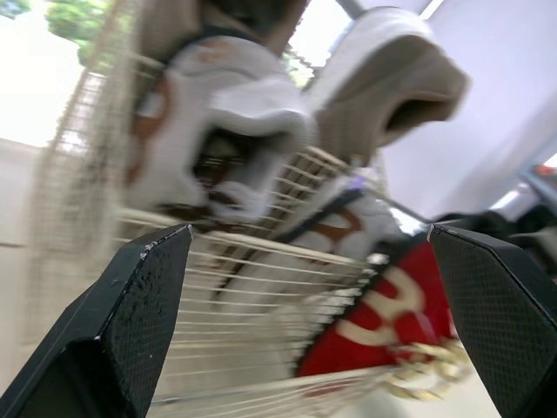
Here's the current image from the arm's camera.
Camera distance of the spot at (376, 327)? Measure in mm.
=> 240
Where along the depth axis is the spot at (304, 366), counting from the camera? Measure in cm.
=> 26.1
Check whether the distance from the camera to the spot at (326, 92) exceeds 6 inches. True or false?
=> True
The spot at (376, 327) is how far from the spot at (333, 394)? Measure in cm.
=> 6.6
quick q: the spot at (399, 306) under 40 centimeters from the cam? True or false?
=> True
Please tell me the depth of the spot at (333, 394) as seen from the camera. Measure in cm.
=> 25.9
